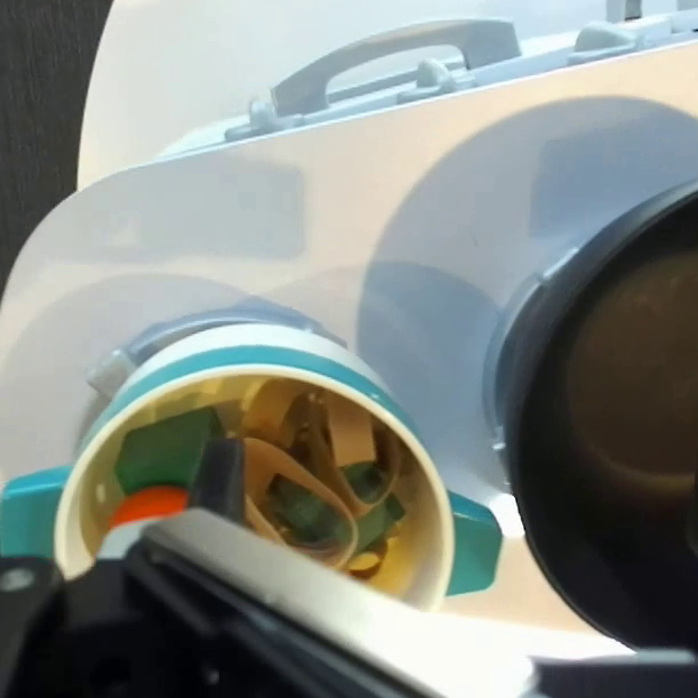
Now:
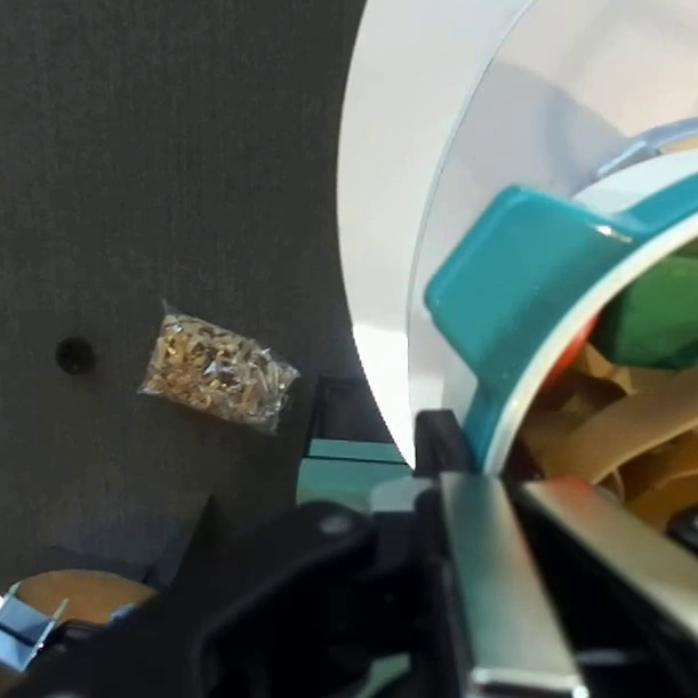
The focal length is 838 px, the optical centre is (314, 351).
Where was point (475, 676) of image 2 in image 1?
on the gripper
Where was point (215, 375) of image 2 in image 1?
hidden
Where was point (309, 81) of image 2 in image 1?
hidden
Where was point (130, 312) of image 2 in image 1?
out of view
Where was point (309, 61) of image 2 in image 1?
hidden
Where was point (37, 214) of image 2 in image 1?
out of view
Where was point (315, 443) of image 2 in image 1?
hidden
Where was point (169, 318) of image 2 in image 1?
out of view
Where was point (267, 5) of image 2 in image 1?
[56, 80]
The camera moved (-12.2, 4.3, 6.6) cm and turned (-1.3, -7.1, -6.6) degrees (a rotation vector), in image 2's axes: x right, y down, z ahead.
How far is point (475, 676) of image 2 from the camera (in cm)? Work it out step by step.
Match in image 1: it moves with the camera, so can't triangulate
Depth: about 7.8 cm
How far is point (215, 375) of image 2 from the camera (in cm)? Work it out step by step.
Match in image 1: hidden, so can't triangulate
Depth: about 152.0 cm
